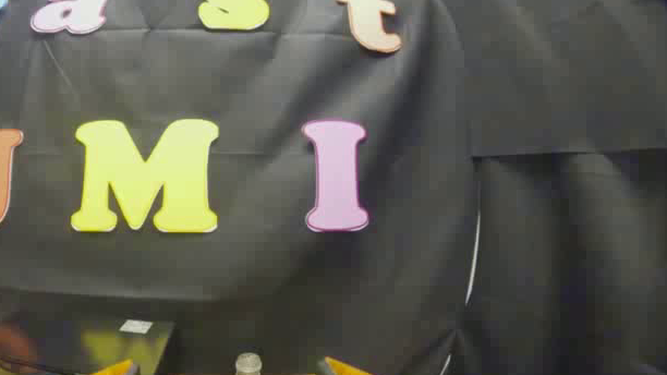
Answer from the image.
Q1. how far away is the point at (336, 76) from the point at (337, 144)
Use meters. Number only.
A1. 0.225

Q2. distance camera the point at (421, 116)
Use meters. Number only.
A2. 0.983

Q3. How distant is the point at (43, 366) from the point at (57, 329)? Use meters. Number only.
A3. 0.141

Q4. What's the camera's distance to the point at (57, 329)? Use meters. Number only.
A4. 0.405

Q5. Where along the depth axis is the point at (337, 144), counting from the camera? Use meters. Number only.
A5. 0.880

